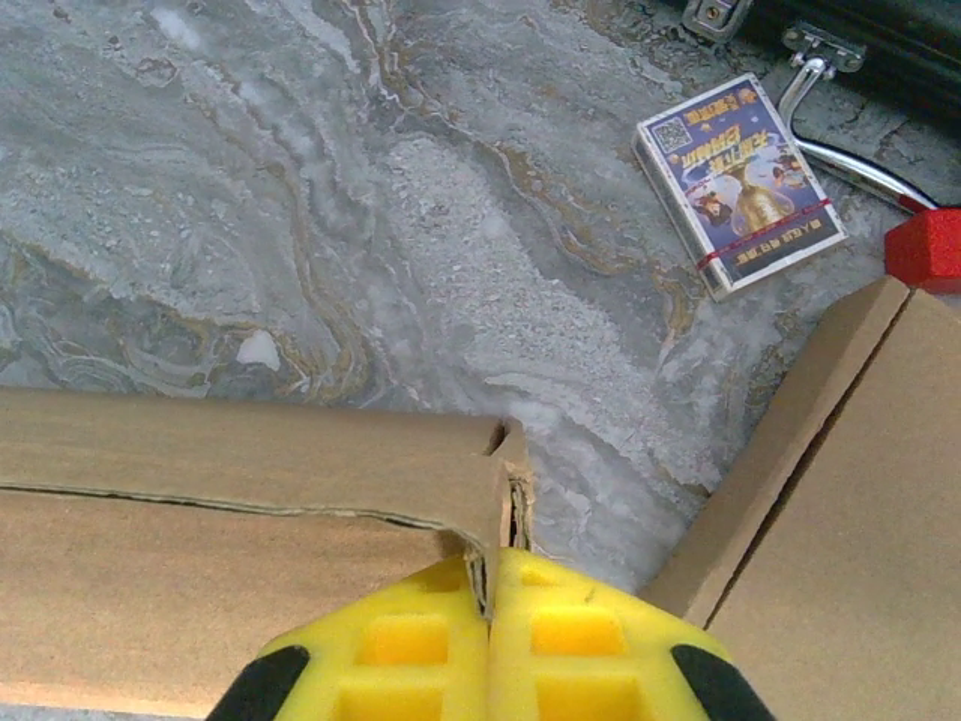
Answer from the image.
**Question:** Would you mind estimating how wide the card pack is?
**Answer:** Roughly 6.2 centimeters.

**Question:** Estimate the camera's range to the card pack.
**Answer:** Maybe 25.9 centimeters.

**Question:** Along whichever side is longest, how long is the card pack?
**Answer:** Approximately 8.8 centimeters.

